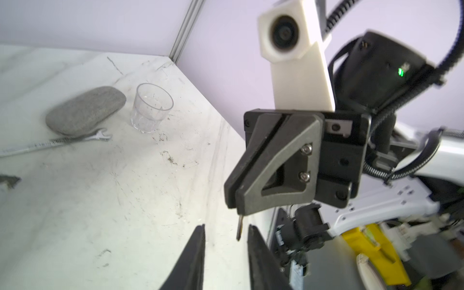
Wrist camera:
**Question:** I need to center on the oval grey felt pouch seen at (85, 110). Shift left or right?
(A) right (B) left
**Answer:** B

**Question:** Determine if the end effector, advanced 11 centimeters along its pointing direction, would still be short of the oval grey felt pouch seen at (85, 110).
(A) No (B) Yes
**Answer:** B

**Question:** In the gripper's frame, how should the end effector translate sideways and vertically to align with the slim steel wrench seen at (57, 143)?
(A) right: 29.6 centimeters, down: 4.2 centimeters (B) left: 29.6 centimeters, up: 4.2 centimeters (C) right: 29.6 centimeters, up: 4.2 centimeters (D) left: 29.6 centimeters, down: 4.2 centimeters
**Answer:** D

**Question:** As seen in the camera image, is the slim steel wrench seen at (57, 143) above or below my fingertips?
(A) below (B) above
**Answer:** B

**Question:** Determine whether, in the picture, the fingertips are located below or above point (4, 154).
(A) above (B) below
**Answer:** B

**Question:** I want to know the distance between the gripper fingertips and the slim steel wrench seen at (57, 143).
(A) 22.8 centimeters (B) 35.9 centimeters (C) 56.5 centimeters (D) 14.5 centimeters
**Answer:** B

